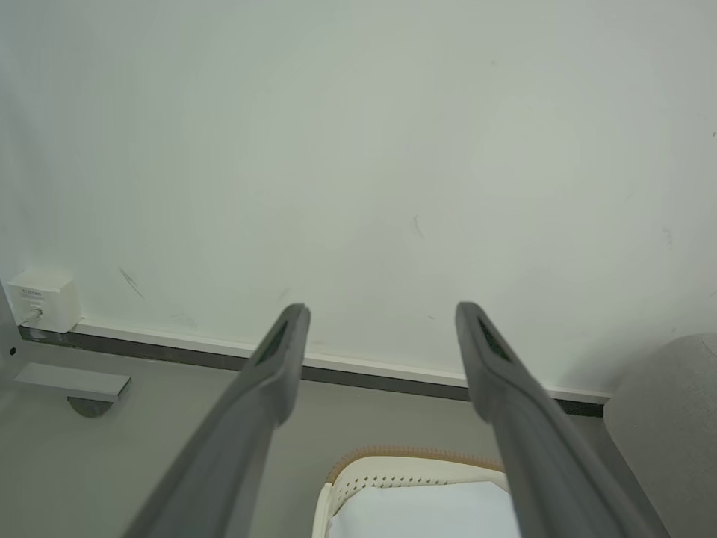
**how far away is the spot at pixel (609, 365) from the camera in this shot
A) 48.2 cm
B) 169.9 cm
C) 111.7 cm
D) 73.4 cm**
D

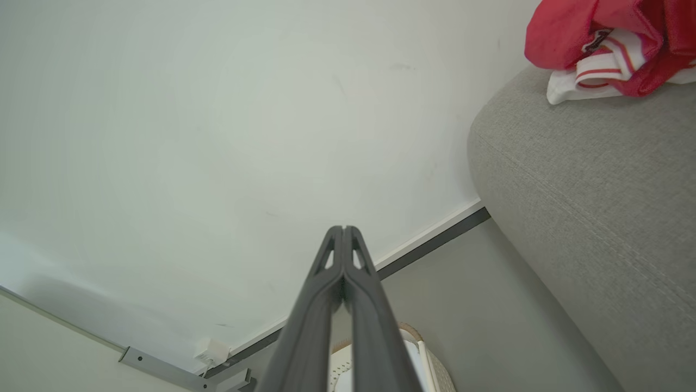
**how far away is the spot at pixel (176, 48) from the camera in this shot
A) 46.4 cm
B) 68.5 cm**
A

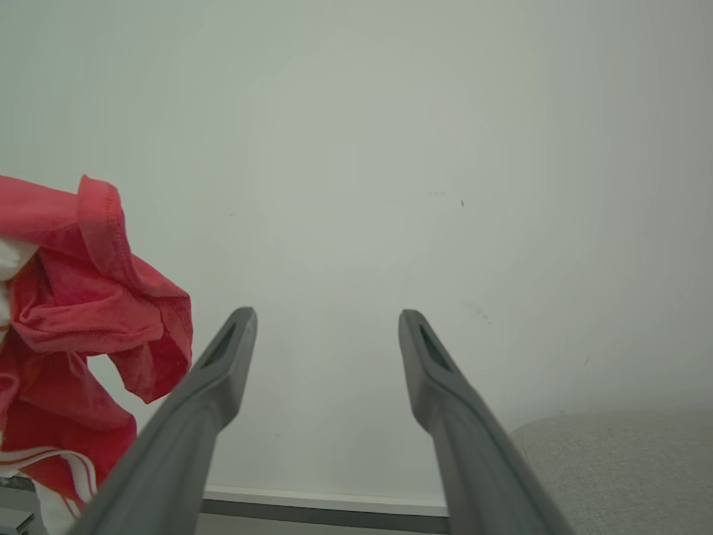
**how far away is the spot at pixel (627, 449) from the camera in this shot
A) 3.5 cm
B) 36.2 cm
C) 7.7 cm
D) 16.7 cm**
B

